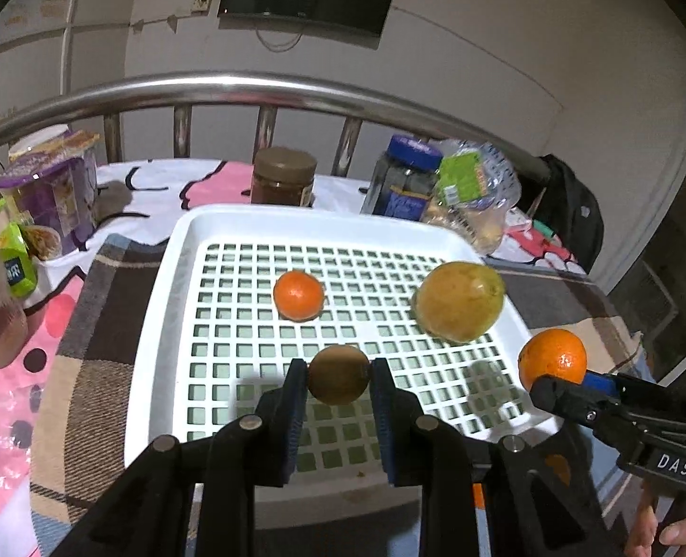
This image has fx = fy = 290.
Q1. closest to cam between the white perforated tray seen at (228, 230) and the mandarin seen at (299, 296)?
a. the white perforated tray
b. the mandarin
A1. b.

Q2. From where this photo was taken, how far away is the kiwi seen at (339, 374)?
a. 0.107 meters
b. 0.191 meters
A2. a.

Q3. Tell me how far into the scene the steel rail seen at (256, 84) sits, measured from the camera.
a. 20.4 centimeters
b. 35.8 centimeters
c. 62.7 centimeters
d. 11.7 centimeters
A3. b.

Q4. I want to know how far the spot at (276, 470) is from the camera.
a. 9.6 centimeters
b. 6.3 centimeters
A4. b.

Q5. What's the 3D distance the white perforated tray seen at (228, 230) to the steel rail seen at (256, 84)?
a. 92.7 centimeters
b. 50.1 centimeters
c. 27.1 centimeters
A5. c.

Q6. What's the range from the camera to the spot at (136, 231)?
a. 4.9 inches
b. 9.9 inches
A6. b.

